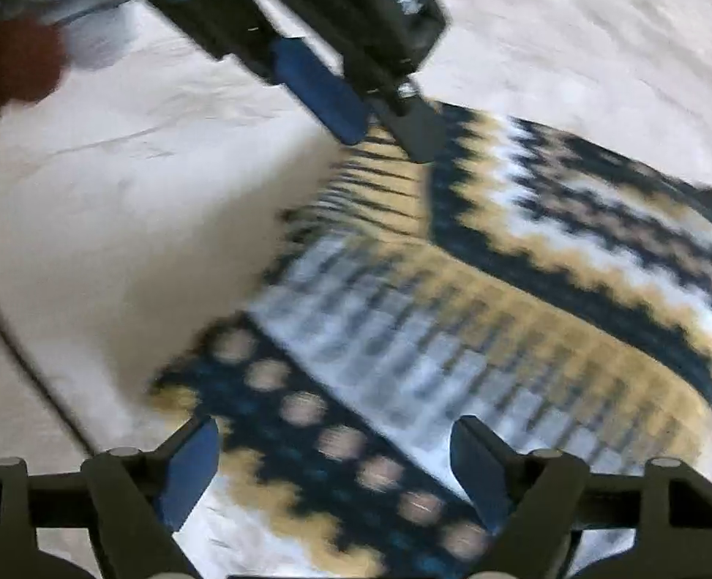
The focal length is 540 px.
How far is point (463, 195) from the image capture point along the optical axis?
0.727 feet

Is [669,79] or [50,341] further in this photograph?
[669,79]

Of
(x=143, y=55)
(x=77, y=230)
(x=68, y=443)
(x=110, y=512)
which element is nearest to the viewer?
(x=110, y=512)

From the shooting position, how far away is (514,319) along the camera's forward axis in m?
0.19

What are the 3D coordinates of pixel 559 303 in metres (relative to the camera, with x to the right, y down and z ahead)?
(0.074, 0.005, 0.189)

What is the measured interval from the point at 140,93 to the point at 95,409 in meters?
0.22

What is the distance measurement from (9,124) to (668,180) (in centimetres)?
40.2

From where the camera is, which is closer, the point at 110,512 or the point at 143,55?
the point at 110,512

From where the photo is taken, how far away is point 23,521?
0.204 ft

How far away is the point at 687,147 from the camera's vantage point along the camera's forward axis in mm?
311

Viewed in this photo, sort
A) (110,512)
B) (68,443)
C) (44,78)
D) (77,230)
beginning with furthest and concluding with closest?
(77,230)
(68,443)
(44,78)
(110,512)

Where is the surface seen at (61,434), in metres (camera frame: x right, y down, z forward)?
(-0.113, 0.055, 0.181)

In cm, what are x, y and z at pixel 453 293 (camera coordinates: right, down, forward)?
(3.5, 0.1, 19.6)

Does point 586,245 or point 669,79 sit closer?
point 586,245

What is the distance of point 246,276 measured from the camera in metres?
0.23

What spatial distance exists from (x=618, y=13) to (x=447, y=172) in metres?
0.37

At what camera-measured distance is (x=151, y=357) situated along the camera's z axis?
205 millimetres

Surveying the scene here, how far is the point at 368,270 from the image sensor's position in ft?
0.67

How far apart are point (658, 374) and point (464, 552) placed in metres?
0.09

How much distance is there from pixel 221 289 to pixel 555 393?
13.9 centimetres

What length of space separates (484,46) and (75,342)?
0.34 m

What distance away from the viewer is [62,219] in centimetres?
25.1

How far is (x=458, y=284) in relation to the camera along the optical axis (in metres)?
0.20
